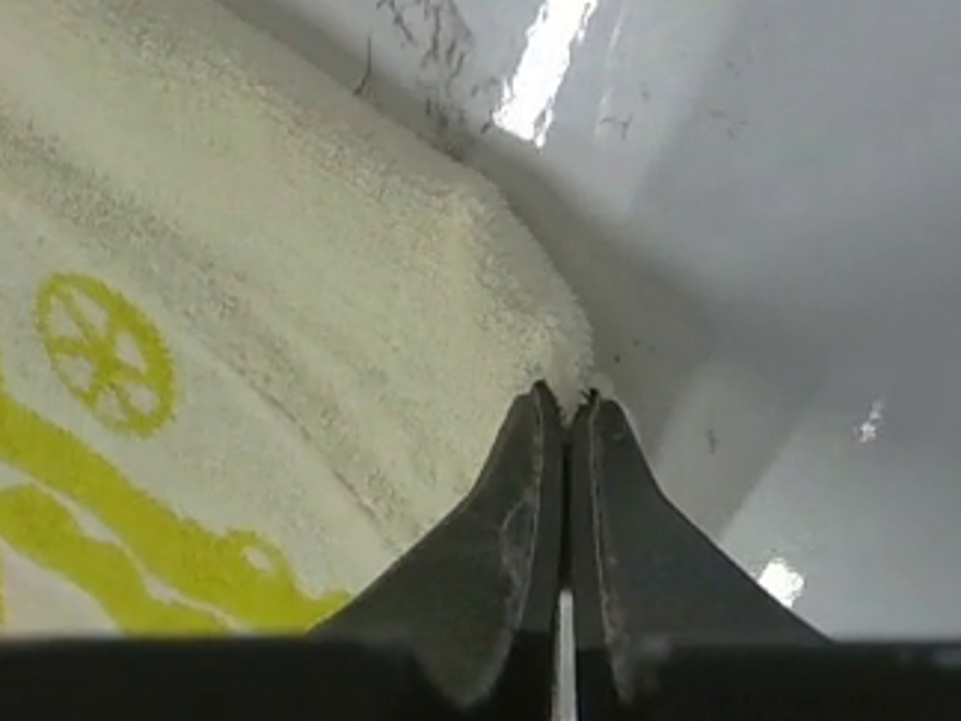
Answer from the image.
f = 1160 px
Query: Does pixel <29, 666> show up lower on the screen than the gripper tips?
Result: Yes
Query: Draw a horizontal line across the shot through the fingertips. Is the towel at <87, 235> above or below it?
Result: Above
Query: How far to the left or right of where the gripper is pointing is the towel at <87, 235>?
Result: 82 mm left
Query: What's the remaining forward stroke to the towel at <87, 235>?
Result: Around 50 mm
